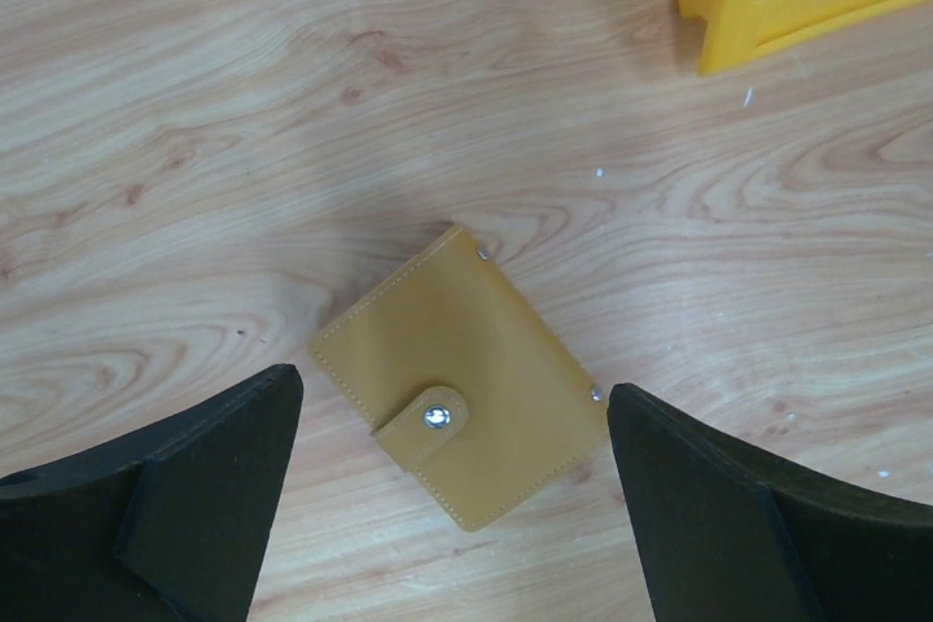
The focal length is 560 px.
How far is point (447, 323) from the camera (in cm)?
21.2
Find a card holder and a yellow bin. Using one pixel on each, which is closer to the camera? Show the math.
Card holder: pixel (476, 398), depth: about 21.7 cm
Yellow bin: pixel (758, 35), depth: about 18.5 cm
Depths: 18.5 < 21.7
Closer to the camera: yellow bin
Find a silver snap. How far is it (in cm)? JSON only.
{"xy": [438, 415], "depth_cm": 21.4}
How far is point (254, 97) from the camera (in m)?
0.216
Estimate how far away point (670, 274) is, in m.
0.229
